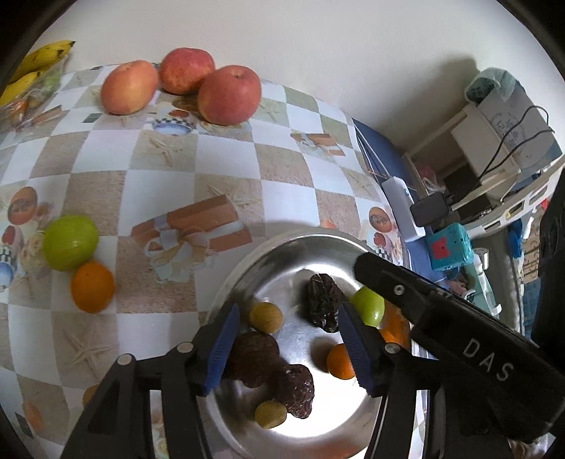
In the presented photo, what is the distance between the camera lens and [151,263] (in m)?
0.146

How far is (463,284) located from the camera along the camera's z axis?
1.258 feet

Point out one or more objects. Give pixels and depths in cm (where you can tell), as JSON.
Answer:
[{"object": "round metal plate", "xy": [268, 247], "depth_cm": 16.5}, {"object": "green fruit", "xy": [369, 305], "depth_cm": 19.6}, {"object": "orange", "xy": [93, 286]}]

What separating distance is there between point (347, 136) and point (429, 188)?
11.62 inches

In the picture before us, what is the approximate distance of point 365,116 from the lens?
16.60 inches

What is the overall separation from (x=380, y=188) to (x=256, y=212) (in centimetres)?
23.7

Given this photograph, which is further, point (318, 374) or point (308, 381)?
point (318, 374)

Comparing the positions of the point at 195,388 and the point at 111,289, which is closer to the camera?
the point at 195,388

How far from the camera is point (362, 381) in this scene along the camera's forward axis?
0.074 metres

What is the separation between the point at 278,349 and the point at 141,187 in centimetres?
17.5

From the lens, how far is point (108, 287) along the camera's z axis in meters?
0.108

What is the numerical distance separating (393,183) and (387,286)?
0.986ft

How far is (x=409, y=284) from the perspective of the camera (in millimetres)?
91

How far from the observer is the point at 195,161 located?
186 mm

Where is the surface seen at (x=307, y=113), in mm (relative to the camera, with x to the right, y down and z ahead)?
(35, -230, 317)

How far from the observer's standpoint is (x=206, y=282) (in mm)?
164

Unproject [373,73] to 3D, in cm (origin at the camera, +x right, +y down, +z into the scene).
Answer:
(17.5, -35.3, 30.4)

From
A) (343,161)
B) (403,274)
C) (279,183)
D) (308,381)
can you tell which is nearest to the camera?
(403,274)
